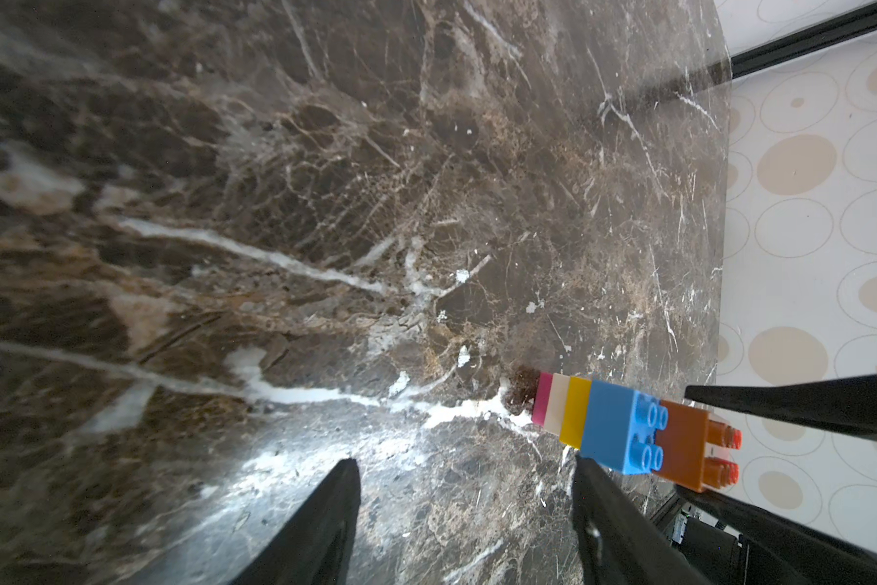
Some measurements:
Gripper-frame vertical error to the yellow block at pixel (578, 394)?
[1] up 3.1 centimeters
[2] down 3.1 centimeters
2
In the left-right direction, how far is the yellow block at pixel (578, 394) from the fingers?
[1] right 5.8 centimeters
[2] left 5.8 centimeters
1
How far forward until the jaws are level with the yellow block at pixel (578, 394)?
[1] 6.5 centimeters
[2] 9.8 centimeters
1
